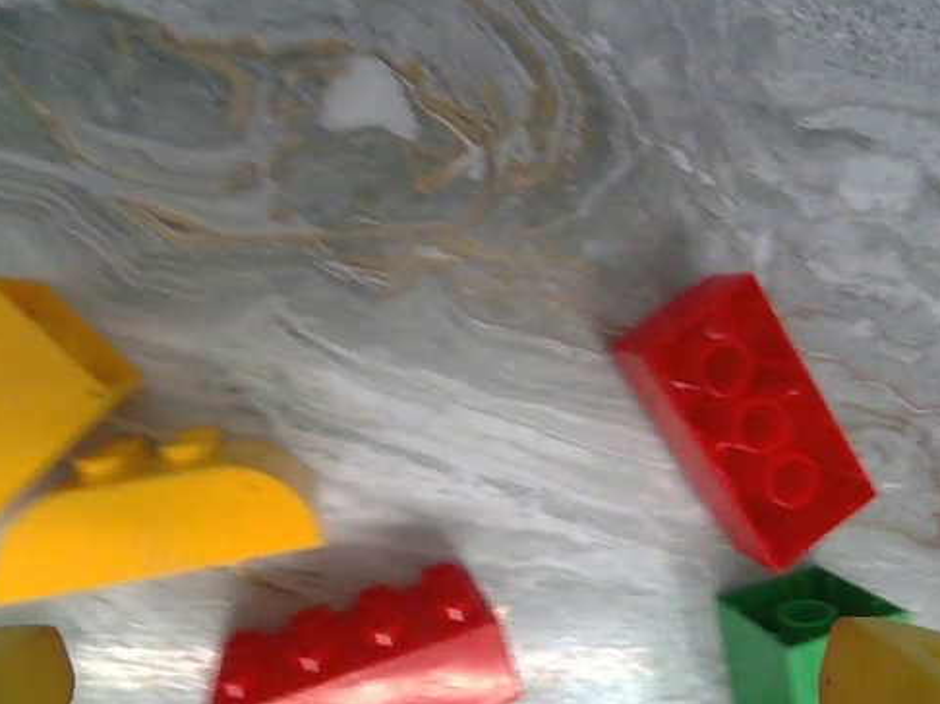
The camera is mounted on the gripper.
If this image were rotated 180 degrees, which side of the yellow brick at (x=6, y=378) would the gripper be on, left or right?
left

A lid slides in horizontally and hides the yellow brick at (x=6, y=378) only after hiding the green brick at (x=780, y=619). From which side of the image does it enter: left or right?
right

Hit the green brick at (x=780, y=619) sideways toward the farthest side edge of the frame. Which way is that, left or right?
left

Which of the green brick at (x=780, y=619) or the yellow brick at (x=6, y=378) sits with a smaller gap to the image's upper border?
the yellow brick

